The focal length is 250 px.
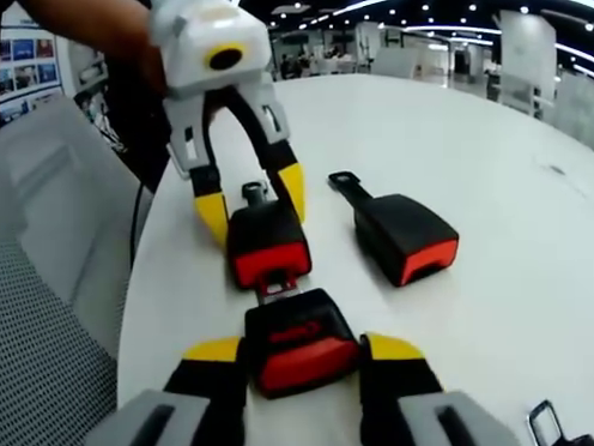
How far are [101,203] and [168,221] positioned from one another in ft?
0.274

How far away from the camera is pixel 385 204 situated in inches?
7.00

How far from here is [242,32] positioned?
10.1cm

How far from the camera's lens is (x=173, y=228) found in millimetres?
230

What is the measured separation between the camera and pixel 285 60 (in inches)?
194.18

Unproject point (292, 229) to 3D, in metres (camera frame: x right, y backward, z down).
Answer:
(-0.003, -0.163, 0.004)

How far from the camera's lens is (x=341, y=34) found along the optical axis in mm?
4497

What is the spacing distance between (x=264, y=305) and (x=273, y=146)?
0.402ft

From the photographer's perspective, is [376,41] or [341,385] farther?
[376,41]

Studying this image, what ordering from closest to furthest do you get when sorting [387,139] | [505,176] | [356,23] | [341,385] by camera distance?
[341,385] < [505,176] < [387,139] < [356,23]

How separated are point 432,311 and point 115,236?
0.939ft

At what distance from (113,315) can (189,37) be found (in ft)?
0.684

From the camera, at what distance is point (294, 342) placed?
10.0cm

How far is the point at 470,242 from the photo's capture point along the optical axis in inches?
6.68

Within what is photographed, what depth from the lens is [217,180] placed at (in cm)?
17.9

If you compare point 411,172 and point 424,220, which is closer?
point 424,220

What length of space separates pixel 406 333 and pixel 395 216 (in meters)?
0.077

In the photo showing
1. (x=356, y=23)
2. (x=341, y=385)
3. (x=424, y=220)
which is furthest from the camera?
(x=356, y=23)

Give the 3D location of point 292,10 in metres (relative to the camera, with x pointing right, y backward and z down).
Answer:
(-0.078, -4.275, -4.868)

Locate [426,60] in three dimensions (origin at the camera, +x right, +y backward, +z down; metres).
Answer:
(2.857, -4.180, -3.574)

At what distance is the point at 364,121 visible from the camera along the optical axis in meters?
0.455

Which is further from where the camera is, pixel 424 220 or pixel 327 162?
pixel 327 162

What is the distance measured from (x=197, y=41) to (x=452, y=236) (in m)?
0.180
